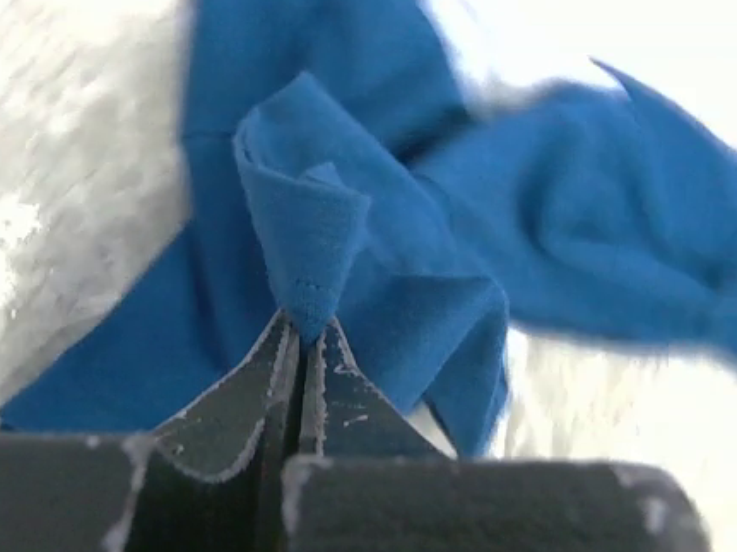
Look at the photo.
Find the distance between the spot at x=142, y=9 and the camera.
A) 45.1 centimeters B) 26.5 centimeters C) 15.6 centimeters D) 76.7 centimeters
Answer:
B
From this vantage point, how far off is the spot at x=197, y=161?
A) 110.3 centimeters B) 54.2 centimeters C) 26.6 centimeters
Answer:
C
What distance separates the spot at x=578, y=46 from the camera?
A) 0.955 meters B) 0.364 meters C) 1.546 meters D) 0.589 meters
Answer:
B
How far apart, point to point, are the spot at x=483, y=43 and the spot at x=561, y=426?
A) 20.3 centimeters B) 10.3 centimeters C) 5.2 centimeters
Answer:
A
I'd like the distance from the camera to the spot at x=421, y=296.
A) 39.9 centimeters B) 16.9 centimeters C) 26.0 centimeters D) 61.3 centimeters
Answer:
C
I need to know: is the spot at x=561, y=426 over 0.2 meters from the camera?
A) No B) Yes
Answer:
B
